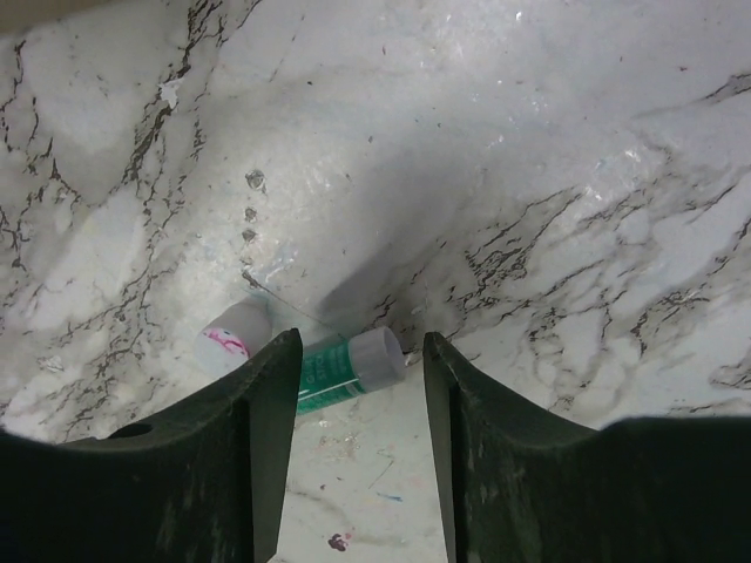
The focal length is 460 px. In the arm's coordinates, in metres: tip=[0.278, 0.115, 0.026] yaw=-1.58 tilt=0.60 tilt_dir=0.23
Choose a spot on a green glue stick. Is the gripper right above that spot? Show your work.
Green glue stick: pixel (366, 364)
Spot straight below the gripper: (361, 344)
Offset right in the picture ≈ 0.003 m
Offset up in the picture ≈ -0.004 m
Picture right, in the arm's axes = (cos(yaw), sin(yaw)) = (cos(-1.58), sin(-1.58)) = (-0.009, -1.000)
Picture up, in the arm's axes = (-sin(yaw), cos(yaw)) = (1.000, -0.009)
Move = offset right × picture right + offset up × picture up = 0.003 × (-0.009, -1.000) + (-0.004) × (1.000, -0.009) = (-0.004, -0.003) m
New position = tip + move = (0.278, 0.115) + (-0.004, -0.003) = (0.274, 0.112) m
Distance to move = √((-0.004)² + (-0.003)²) = 0.005 m
Lined up (within 0.02 m)? 0.005 < 0.02, so yes
